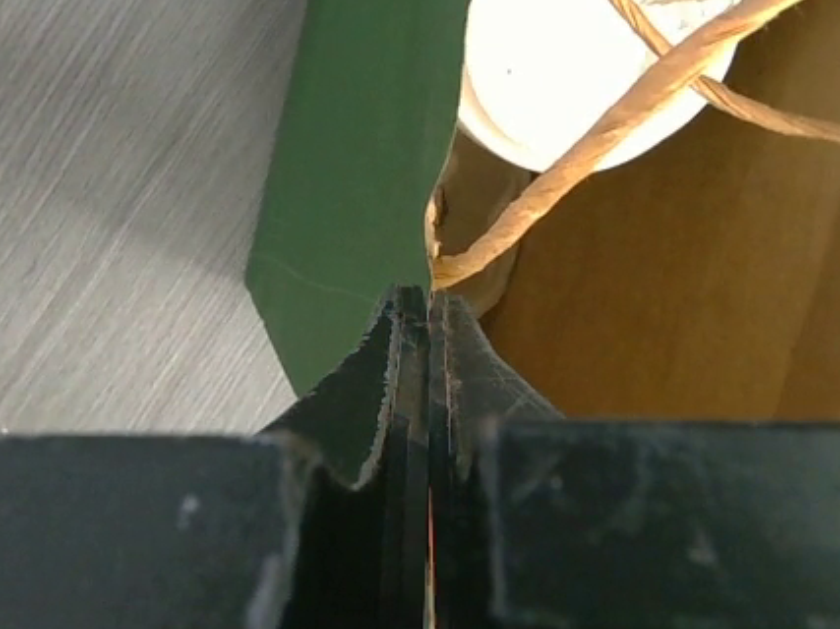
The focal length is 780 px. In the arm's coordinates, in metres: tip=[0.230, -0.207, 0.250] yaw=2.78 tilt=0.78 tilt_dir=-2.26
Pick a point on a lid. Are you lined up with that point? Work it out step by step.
Lid: at (589, 44)
Going straight down, the gripper lands at: (375, 256)
Offset right in the picture ≈ 0.061 m
Offset up in the picture ≈ 0.052 m
Picture right, in the arm's axes = (cos(yaw), sin(yaw)) = (cos(2.78), sin(2.78)) = (-0.935, 0.354)
Picture up, in the arm's axes = (-sin(yaw), cos(yaw)) = (-0.354, -0.935)
Move = offset right × picture right + offset up × picture up = 0.061 × (-0.935, 0.354) + 0.052 × (-0.354, -0.935) = (-0.075, -0.027) m
Goal = tip + move = (0.230, -0.207) + (-0.075, -0.027) = (0.155, -0.234) m
Distance to move = √((-0.075)² + (-0.027)²) = 0.080 m
Lined up (within 0.02 m)? 0.080 ≥ 0.02, so no
